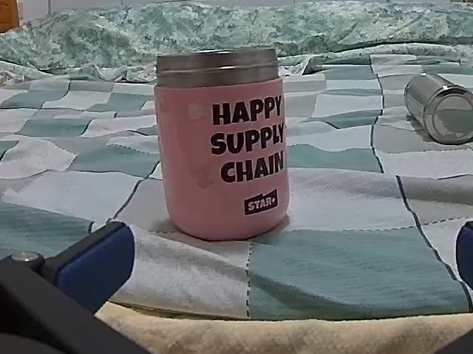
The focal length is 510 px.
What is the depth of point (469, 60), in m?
1.03
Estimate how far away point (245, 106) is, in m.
0.28
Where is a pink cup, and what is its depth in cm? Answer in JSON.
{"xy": [217, 102], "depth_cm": 27.4}
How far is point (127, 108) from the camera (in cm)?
78.1
